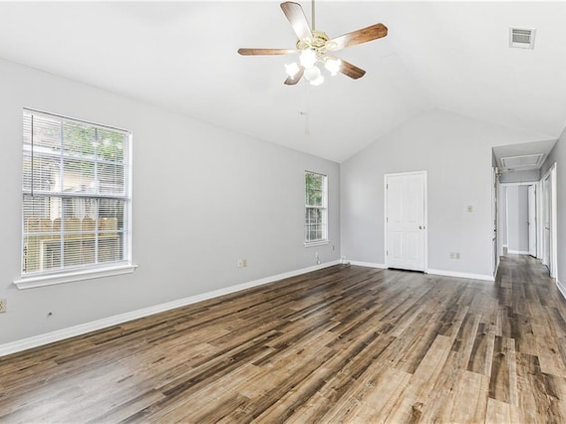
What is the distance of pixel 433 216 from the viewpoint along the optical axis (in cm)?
598

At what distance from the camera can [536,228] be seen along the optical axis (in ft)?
26.4

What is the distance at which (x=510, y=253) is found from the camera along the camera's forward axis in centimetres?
921

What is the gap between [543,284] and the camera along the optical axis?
5.03m

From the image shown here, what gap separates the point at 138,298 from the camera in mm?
3597

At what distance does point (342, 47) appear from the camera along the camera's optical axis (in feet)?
8.06

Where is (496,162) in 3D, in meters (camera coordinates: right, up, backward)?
(4.71, 1.09, -6.51)

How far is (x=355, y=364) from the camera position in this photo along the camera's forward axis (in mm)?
2379

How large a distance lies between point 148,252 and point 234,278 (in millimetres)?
1464

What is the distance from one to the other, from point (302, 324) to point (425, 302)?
192 centimetres

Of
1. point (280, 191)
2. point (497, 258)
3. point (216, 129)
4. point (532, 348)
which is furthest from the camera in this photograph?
point (497, 258)

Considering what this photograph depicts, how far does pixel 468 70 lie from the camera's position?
11.9 ft

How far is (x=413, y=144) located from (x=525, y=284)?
3.23m

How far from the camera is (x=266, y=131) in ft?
16.6

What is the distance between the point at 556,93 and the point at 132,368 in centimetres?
510

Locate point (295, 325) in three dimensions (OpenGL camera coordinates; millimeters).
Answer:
(138, -1218, -3247)

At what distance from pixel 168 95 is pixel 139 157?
821 mm

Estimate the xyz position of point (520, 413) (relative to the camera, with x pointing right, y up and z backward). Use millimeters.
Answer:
(1413, -1198, -1752)

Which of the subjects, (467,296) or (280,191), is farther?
(280,191)

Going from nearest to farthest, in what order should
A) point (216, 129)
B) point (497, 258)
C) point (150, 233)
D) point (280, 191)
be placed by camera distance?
point (150, 233)
point (216, 129)
point (280, 191)
point (497, 258)

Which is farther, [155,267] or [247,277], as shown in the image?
[247,277]

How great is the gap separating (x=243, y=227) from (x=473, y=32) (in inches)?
148

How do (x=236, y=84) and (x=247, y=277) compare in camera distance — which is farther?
(x=247, y=277)
